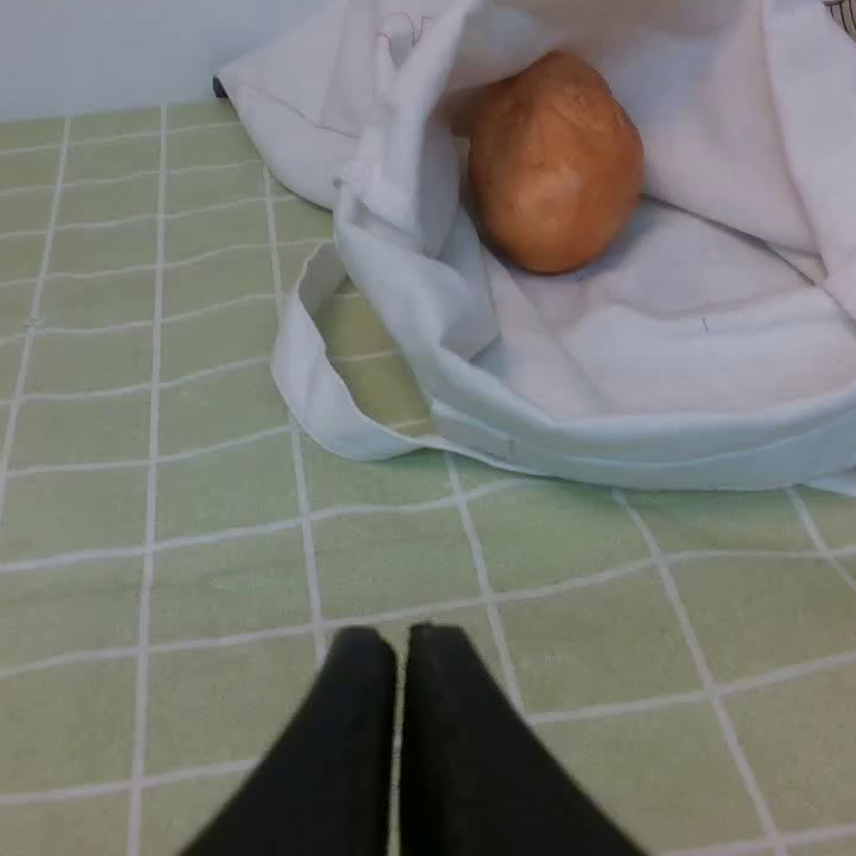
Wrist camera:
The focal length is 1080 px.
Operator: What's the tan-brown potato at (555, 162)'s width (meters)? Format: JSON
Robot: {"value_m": 0.063}
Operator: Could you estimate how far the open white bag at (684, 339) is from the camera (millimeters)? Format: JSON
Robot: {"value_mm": 365}
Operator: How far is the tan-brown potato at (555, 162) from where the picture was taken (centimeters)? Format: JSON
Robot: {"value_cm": 37.4}
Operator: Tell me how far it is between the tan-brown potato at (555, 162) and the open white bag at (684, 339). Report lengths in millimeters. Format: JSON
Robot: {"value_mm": 75}
